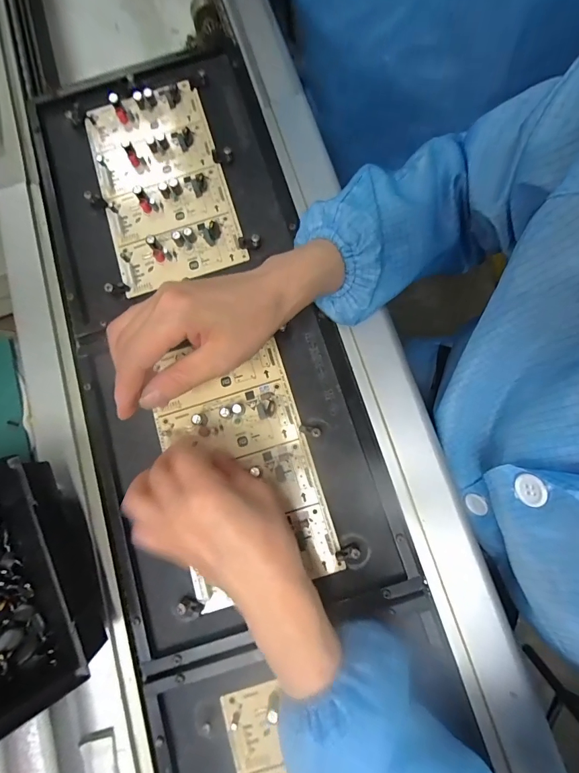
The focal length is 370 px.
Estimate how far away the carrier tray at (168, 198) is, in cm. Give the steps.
Edge pixels: (228, 42), (82, 354)
Real size ≈ 35.0 cm
Size in pixels = sqrt((228 - 82)^2 + (354 - 42)^2) = 344 px
Depth = focal length * real size / size in pixels = 370 * 35.0 / 344 = 37.6 cm
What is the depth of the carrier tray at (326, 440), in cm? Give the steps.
Edge pixels: (112, 294), (203, 645)
Real size ≈ 31.5 cm
Size in pixels = sqrt((203 - 112)^2 + (645 - 294)^2) = 363 px
Depth = focal length * real size / size in pixels = 370 * 31.5 / 363 = 32.1 cm
